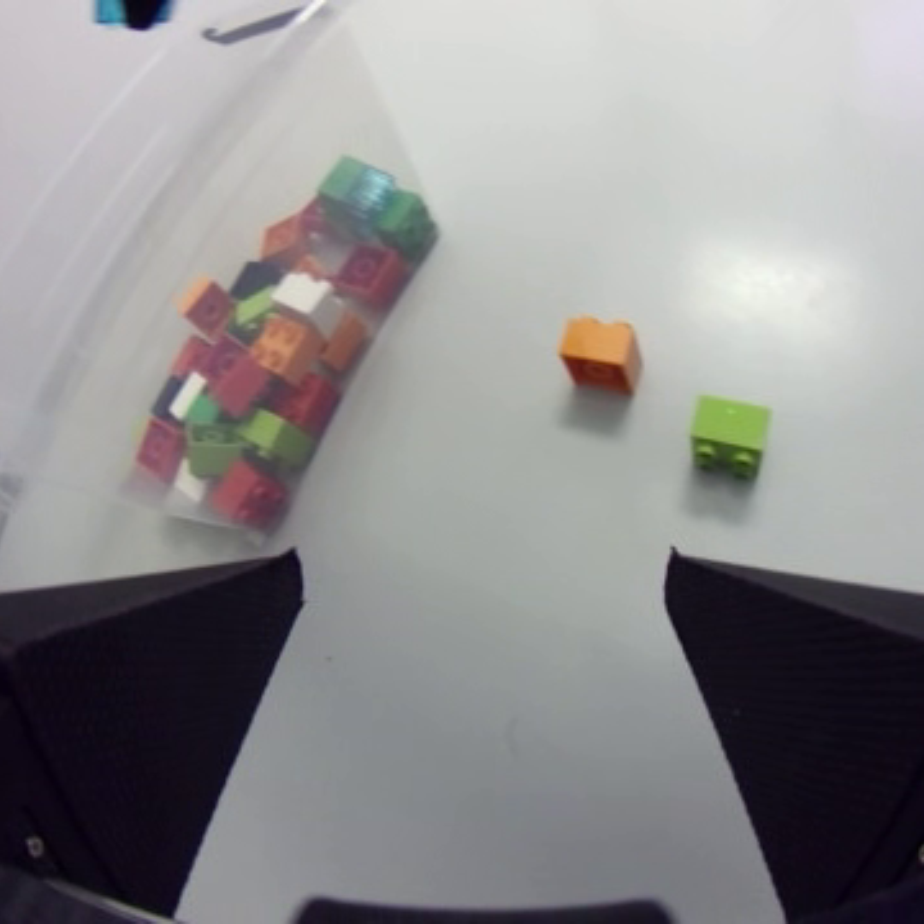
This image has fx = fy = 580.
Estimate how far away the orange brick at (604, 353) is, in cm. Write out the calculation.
True size ≈ 3.5 cm
Edges: (564, 344), (639, 361)
Apparent size = √((639 - 564)² + (361 - 344)²) = 77 px
Depth = focal length · true size / apparent size = 580 · 3.5 / 77 = 26.4 cm
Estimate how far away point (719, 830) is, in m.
0.182
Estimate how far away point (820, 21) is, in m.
0.326
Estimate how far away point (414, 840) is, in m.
0.223
